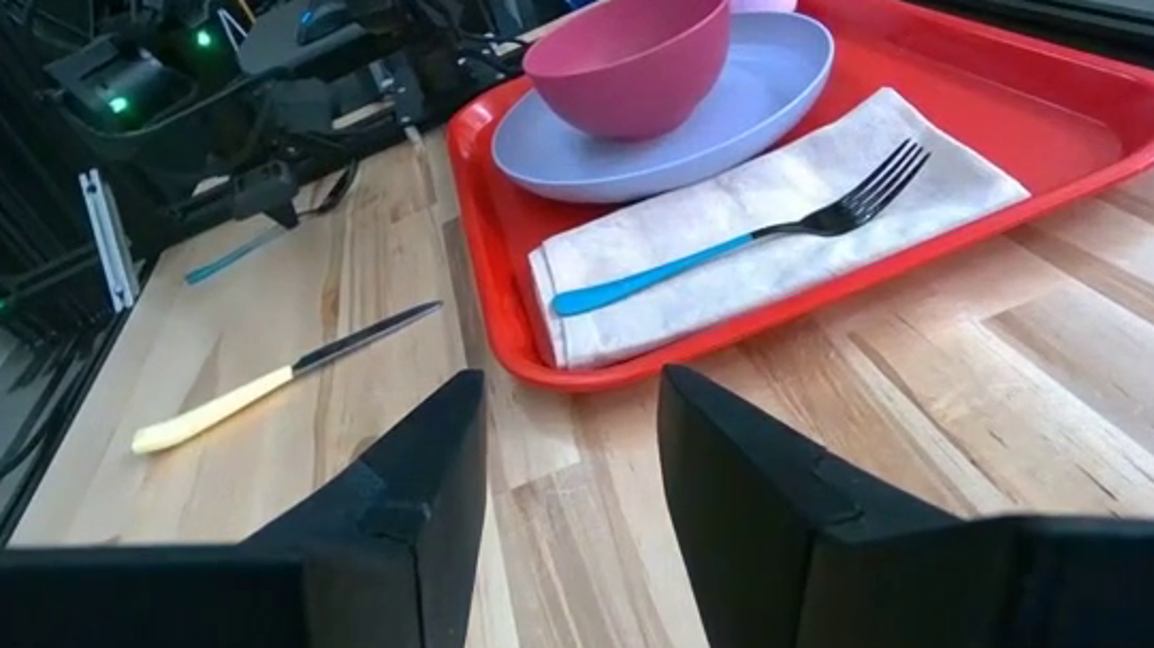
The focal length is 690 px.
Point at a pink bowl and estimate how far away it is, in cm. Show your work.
Location: (626, 65)
Endpoints: (545, 97), (727, 36)
Size in the image = √((727 - 545)² + (97 - 36)²) = 192 px
Actual size ≈ 12.3 cm
Depth = focal length × actual size / size in the image = 690 × 12.3 / 192 = 44.2 cm
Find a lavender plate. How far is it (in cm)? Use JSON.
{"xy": [762, 84], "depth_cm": 49.7}
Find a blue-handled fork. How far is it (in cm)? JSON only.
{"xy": [843, 214], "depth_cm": 35.8}
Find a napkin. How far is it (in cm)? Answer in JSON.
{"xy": [781, 186], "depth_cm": 39.4}
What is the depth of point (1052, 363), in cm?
26.0
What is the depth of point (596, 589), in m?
0.260
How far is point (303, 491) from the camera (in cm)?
36.5
